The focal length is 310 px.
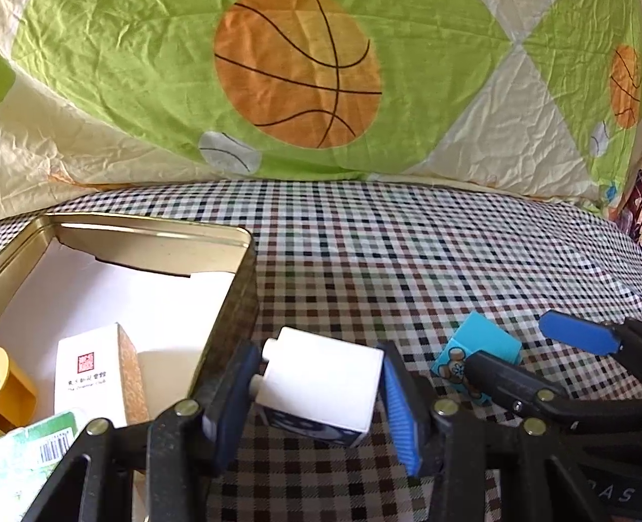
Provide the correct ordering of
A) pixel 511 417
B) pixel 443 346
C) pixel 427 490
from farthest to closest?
pixel 443 346 > pixel 511 417 > pixel 427 490

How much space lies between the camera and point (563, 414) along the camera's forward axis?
2.71 inches

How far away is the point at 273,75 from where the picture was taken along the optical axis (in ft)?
0.765

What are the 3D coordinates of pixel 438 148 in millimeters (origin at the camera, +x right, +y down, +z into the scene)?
(131, -125, 312)

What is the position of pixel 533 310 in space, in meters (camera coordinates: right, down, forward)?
(0.174, 0.039, 0.208)

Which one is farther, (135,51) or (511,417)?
(135,51)

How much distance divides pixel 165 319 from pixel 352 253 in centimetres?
14.7

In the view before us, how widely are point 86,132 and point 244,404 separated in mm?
317

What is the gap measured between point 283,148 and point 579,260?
0.364 metres

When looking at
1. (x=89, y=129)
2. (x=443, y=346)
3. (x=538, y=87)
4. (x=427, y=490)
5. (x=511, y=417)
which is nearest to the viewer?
(x=427, y=490)

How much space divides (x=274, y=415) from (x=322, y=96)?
10.18 inches

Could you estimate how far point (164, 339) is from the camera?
0.514 feet

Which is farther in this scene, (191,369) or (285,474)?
(191,369)

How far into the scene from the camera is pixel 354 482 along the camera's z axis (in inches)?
4.46

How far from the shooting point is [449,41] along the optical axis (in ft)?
0.759

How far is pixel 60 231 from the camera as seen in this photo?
18.3 cm

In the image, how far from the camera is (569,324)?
0.143 meters

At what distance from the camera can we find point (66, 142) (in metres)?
0.231

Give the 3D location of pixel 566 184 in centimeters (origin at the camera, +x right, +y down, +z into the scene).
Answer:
(38.9, -12.4, 36.6)

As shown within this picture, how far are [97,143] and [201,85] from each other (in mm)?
135

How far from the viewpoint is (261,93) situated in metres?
0.242

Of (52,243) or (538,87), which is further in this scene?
(538,87)

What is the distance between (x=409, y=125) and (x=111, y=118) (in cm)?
30.2
